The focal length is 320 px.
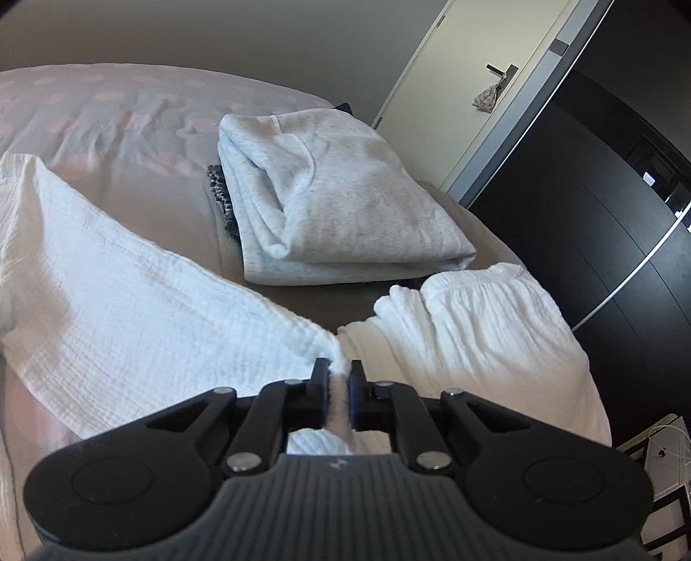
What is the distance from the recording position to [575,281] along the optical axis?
1.096 meters

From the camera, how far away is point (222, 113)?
575 mm

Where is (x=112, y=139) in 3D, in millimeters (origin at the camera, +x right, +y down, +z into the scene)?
(-352, -234, 371)

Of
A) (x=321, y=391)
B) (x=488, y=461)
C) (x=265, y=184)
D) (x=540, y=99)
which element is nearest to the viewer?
(x=488, y=461)

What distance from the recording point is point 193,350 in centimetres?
21.1

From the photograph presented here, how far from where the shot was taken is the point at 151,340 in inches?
8.61

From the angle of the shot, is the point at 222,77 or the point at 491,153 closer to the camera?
the point at 222,77

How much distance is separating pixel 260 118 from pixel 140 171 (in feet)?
0.599

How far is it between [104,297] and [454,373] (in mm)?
281

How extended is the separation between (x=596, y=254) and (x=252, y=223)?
1.348m

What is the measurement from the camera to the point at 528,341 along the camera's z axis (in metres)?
0.202

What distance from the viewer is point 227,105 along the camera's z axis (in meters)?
0.619

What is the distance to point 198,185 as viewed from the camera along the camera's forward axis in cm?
38.9

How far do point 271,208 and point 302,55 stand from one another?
5.540 ft

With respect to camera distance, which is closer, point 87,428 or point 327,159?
point 87,428

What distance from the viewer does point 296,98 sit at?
88.0 cm

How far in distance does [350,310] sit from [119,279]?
0.219m

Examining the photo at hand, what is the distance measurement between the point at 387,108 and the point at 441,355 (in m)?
2.094

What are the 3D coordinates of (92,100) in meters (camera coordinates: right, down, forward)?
(-0.494, -0.380, 0.419)

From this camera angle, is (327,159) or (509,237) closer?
(327,159)

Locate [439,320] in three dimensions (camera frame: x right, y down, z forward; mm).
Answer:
(63, 19, 198)

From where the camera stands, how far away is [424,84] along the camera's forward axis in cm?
158.4

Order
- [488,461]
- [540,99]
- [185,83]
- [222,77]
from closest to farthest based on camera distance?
[488,461], [185,83], [222,77], [540,99]
